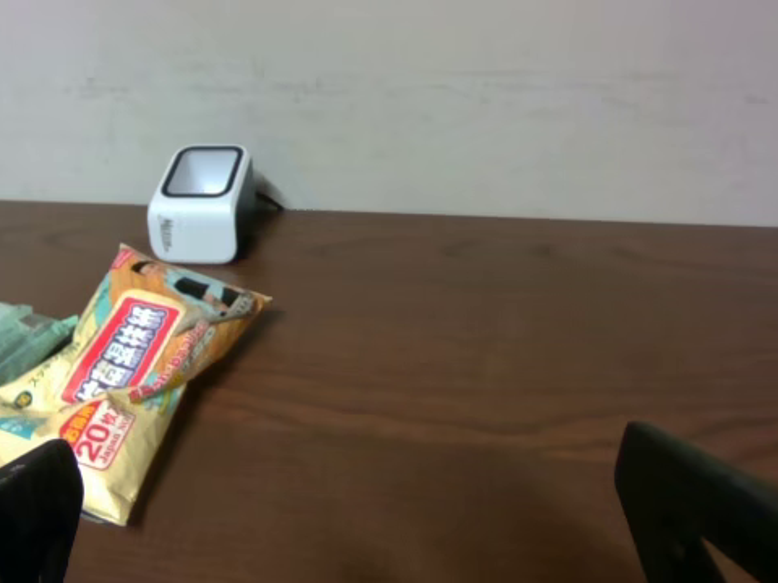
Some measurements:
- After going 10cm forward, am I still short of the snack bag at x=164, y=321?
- Yes.
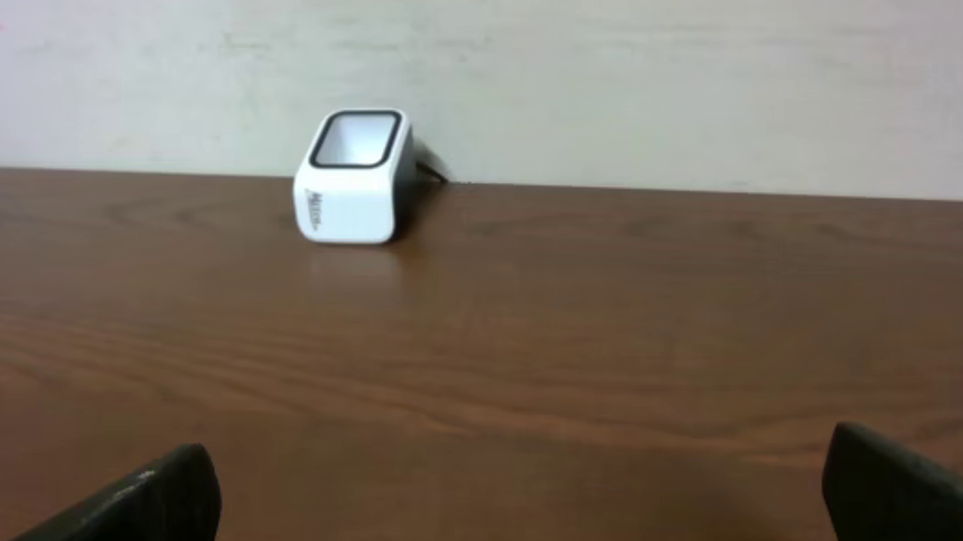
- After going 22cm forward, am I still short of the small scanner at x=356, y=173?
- Yes.
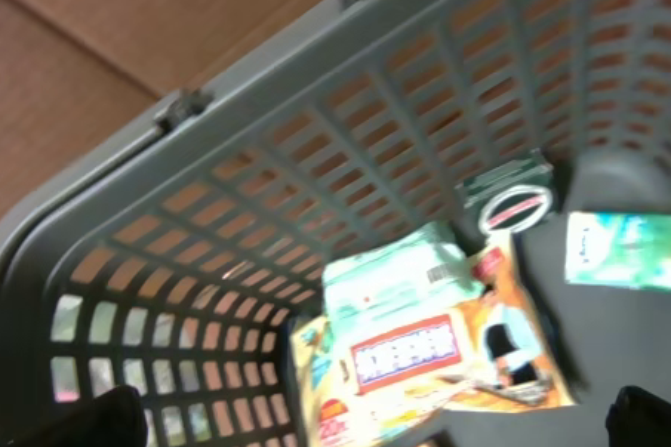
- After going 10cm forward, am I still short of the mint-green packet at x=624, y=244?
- Yes.
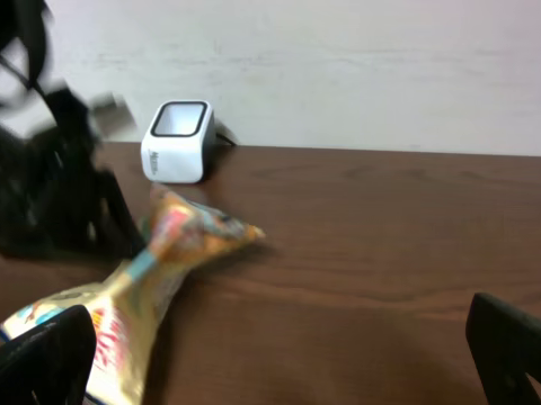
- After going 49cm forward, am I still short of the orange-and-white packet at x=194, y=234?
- No.
